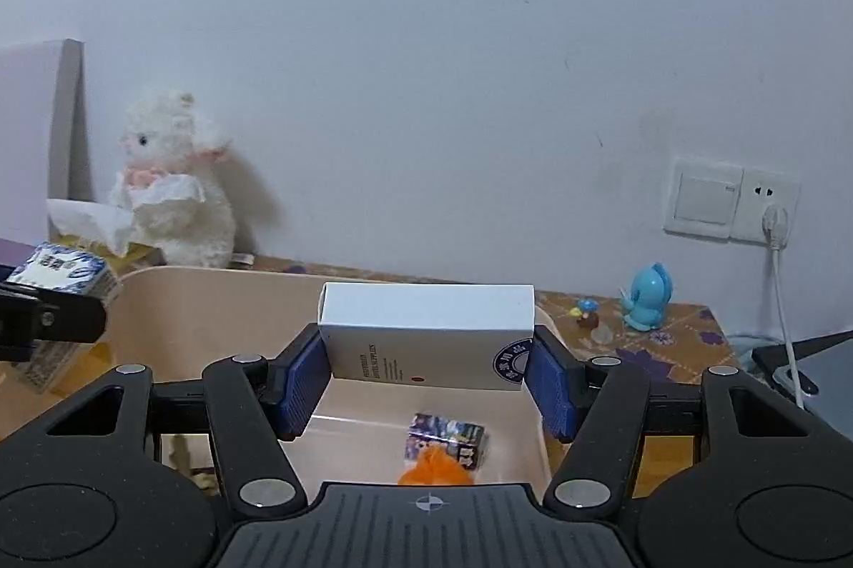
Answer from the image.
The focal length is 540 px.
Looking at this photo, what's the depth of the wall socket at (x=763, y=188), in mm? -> 512 millimeters
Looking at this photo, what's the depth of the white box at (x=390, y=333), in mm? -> 121 millimeters
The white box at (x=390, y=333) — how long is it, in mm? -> 49 millimeters
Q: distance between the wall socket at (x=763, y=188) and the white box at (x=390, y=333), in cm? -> 54.7 centimeters
